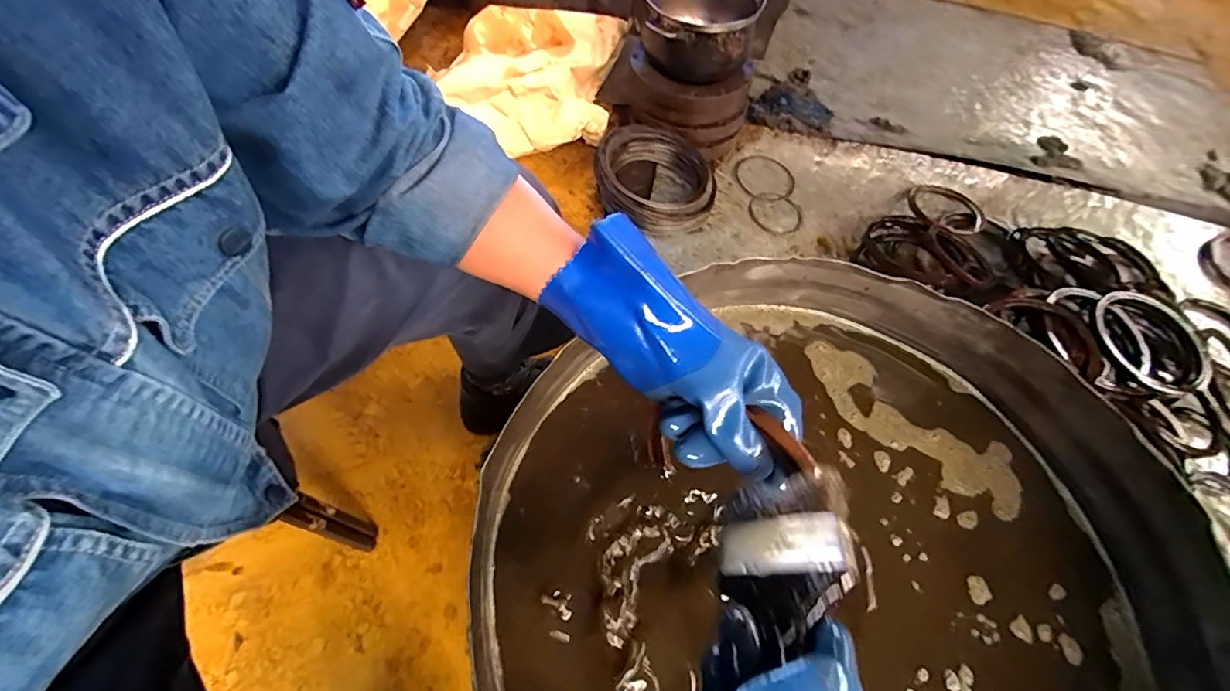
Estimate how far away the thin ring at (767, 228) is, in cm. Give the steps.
Endpoints: (747, 214), (803, 214)
Physical size ≈ 10.8 cm
Size in pixels = 803 − 747 = 56 px
Focal length ≈ 520 px
Depth = focal length × physical size ÷ size in pixels = 520 × 10.8 ÷ 56 = 100.3 cm
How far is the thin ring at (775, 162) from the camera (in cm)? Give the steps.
Endpoints: (731, 177), (794, 178)
Physical size ≈ 12.7 cm
Size in pixels = √((794 − 731)² + (178 − 177)²) = 63 px
Depth = focal length × physical size ÷ size in pixels = 520 × 12.7 ÷ 63 = 104.8 cm
